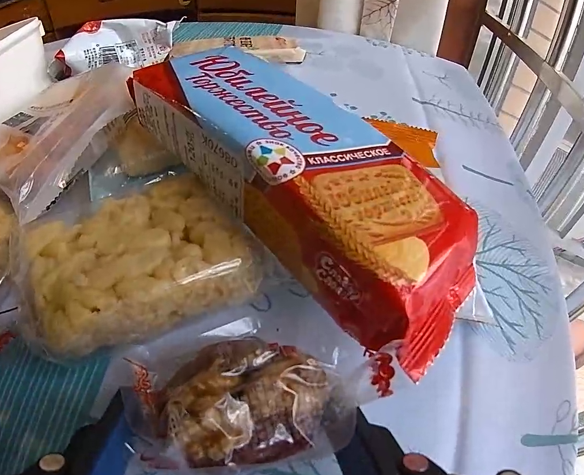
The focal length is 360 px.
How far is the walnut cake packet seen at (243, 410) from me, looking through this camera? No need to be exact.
8 centimetres

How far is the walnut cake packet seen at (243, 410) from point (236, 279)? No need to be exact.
5 centimetres

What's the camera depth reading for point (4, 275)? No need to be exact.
12 centimetres

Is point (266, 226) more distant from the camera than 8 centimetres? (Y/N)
Y

